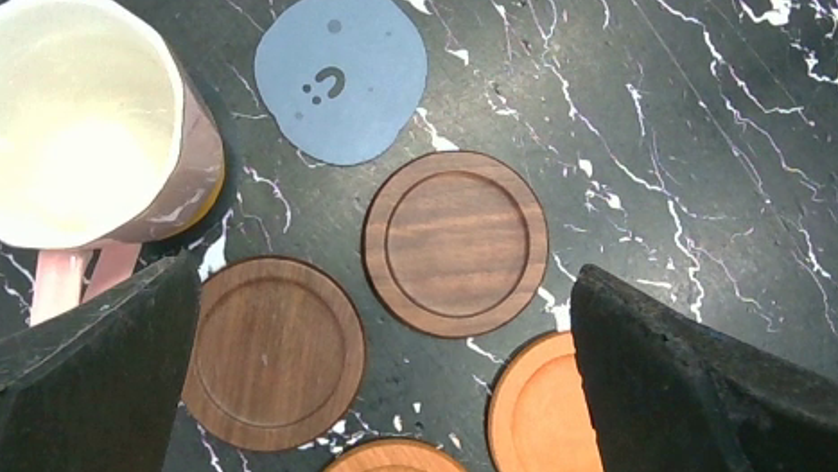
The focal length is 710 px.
Suppose the pale pink cup is slid to the left in the camera's view while the gripper stays still. Relative to the gripper, is the pale pink cup moving away from it or toward it? Answer in JSON.
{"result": "away from it"}
If this photo were flipped vertically, would the pale pink cup appear on the left or right side of the gripper? Answer in JSON.
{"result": "left"}
